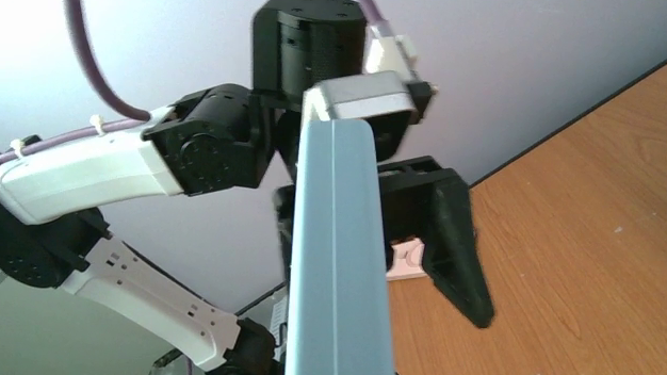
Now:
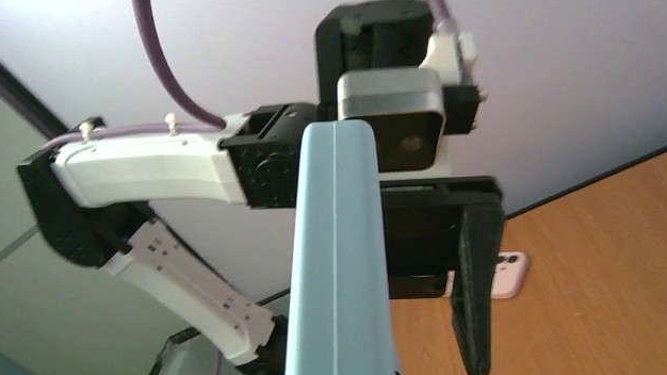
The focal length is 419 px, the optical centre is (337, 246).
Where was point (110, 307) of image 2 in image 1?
[90, 341]
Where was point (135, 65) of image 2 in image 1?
[74, 96]
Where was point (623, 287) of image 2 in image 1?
[561, 243]
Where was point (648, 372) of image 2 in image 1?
[585, 317]
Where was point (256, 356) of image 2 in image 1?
[224, 360]
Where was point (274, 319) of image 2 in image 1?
[239, 322]
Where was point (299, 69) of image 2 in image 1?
[234, 80]
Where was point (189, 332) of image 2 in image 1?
[172, 354]
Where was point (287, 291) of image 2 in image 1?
[264, 297]
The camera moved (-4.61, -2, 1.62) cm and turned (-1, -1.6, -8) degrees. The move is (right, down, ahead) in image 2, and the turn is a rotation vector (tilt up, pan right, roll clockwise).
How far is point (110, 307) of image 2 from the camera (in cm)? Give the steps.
In image 1: (90, 341)
Lens distortion: small
Without the rotation = (90, 341) rotated by (1, 1.6, 8) degrees = (96, 298)
Parallax in x = 96 − 110 = -14 px
Pixels from centre = 96 − 337 = -241 px
Depth = (focal length × move right − pixels from centre × move ahead) / parallax = (419 × (-4.61) − (-241) × 1.62) / (-14) = (-1931.59 − (-390.42)) / (-14) = -1541.17 / (-14) = 110.1 cm
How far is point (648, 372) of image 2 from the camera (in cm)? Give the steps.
In image 1: (585, 317)
Lens distortion: small
Without the rotation = (585, 317) rotated by (1, 1.6, 8) degrees = (588, 346)
Parallax in x = 588 − 648 = -60 px
Pixels from centre = 588 − 337 = 251 px
Depth = (focal length × move right − pixels from centre × move ahead) / parallax = (419 × (-4.61) − 251 × 1.62) / (-60) = (-1931.59 − 406.62) / (-60) = -2338.21 / (-60) = 39.0 cm
